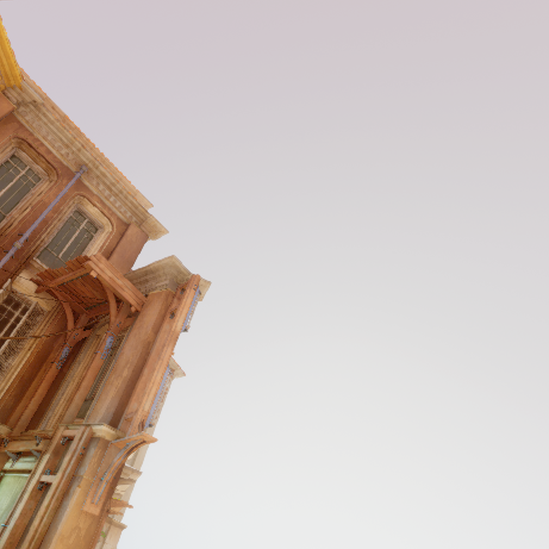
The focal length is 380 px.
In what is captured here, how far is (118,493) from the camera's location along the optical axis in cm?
887

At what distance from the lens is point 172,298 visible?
9.62 meters

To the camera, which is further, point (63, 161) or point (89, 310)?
point (63, 161)

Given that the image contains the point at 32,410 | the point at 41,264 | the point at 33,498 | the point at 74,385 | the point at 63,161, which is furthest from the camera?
the point at 63,161

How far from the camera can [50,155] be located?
38.4ft

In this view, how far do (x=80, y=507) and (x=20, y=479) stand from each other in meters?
2.29

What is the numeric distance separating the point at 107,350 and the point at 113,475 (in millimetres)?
3189

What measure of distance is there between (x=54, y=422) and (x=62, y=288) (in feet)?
11.7

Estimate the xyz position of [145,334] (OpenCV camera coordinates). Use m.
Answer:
(-3.17, 1.44, 8.68)

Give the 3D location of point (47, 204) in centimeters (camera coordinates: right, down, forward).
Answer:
(-696, -208, 1101)

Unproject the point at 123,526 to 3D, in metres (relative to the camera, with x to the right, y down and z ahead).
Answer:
(-7.18, 11.72, 15.93)

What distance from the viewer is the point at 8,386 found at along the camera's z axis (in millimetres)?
8523

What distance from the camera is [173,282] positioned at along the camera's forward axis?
9878 millimetres

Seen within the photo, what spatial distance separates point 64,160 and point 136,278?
507 centimetres

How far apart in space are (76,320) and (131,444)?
541 cm

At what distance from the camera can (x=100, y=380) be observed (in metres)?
9.28

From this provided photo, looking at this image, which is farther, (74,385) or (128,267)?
(128,267)

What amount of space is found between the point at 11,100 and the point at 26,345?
7.24 metres

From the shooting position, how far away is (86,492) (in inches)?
239

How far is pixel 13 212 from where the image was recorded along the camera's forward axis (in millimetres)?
10338

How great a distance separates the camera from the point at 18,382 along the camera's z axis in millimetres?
8657

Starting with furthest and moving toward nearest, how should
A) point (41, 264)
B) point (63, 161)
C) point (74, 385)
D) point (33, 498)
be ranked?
point (63, 161) > point (41, 264) > point (74, 385) > point (33, 498)

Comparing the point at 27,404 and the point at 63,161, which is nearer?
the point at 27,404
